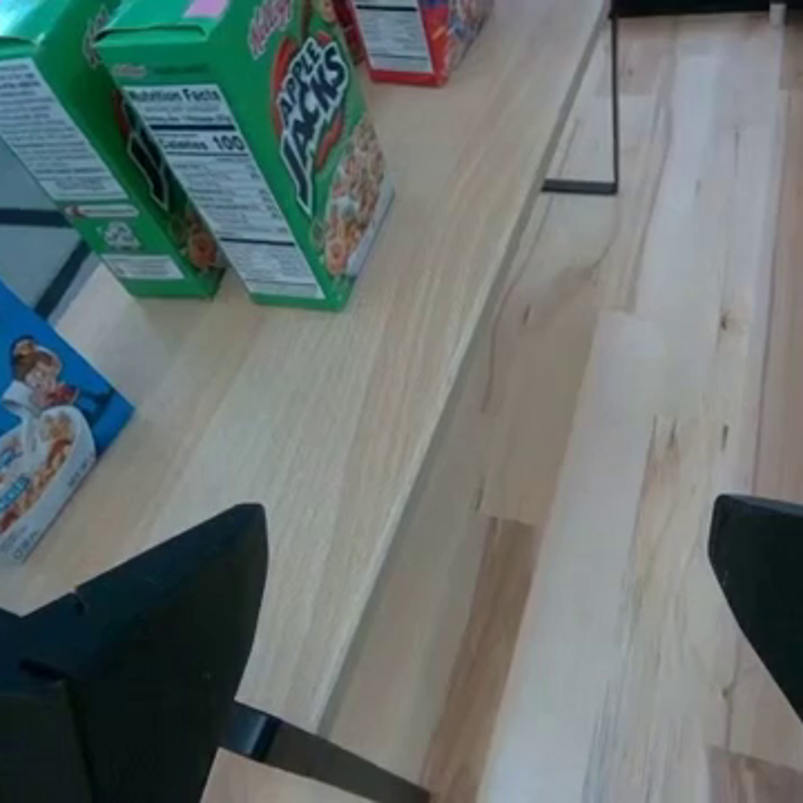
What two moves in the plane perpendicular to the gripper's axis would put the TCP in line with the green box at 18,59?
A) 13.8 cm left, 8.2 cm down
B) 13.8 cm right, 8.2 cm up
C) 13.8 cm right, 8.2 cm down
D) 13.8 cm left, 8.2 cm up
D)

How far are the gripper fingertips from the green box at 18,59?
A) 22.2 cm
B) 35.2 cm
A)

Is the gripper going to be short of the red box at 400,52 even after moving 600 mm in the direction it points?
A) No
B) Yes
A)

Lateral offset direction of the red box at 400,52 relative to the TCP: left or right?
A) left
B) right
A)

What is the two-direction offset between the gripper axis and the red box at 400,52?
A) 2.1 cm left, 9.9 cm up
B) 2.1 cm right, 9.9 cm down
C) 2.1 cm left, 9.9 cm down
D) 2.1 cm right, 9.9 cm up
A)

